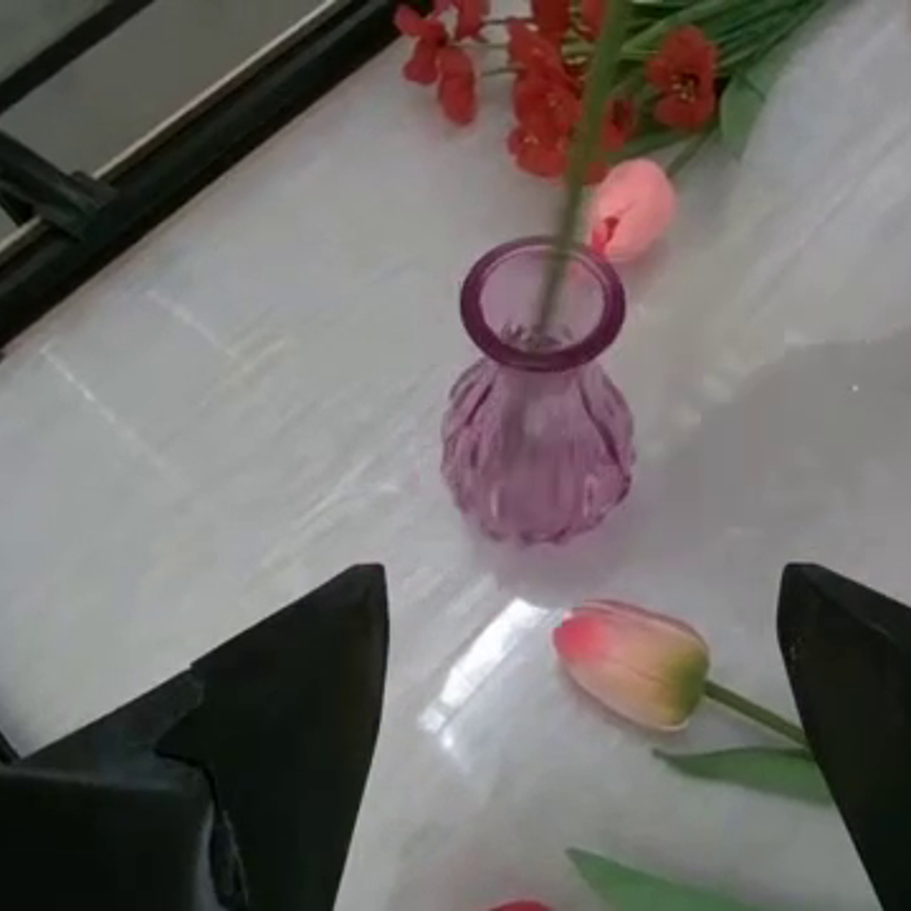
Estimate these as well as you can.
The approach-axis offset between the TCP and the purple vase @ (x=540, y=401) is 100 millimetres.
